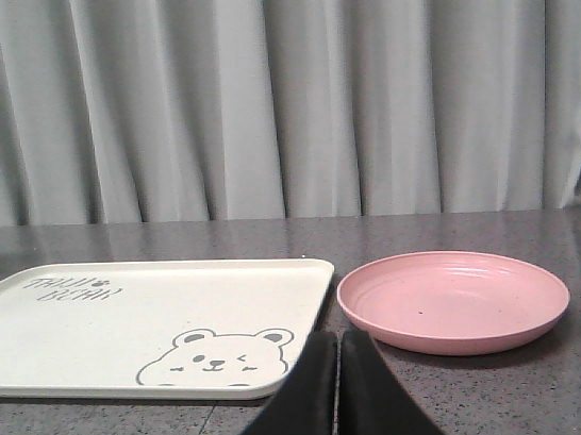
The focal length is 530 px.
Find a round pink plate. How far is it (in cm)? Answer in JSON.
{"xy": [424, 302], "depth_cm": 49.6}
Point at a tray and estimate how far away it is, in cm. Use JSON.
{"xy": [173, 329], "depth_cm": 47.9}
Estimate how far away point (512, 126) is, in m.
0.80
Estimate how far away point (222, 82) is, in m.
0.83
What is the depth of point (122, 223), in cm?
90.9
